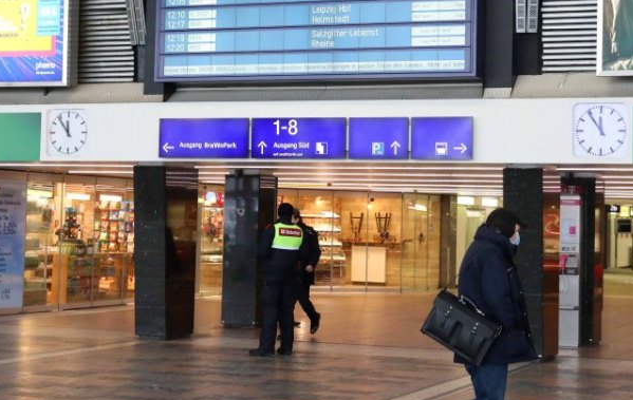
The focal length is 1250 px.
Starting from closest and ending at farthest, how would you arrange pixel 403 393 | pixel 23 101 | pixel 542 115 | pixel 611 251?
pixel 403 393 → pixel 542 115 → pixel 23 101 → pixel 611 251

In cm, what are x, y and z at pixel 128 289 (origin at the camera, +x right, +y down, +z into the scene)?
(-343, 163, 2295)

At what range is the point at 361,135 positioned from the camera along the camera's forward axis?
46.9ft

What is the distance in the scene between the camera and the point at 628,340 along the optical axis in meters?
17.4

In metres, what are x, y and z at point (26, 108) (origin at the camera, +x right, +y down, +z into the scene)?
(-3.70, -1.17, 15.98)

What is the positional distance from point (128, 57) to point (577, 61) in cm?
565

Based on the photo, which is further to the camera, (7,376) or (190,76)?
(190,76)

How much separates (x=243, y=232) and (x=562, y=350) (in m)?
4.87

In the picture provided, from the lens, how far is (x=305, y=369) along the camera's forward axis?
13.1 metres

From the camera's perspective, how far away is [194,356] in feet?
46.6

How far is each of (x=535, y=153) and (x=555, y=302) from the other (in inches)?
83.1

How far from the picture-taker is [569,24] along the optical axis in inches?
555

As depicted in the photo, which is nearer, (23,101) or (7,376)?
(7,376)

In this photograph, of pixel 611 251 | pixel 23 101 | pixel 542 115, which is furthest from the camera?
pixel 611 251

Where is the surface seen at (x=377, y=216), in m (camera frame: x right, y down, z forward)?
(1.33, 0.36, 27.20)

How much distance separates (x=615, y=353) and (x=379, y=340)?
3.06 meters

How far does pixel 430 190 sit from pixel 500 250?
54.4ft

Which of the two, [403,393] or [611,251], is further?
[611,251]

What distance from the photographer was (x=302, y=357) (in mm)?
14334

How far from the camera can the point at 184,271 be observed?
1649 cm

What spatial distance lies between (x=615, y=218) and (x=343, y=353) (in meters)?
28.7

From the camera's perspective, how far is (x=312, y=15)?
14.5 m

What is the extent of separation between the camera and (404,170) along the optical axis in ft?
57.0
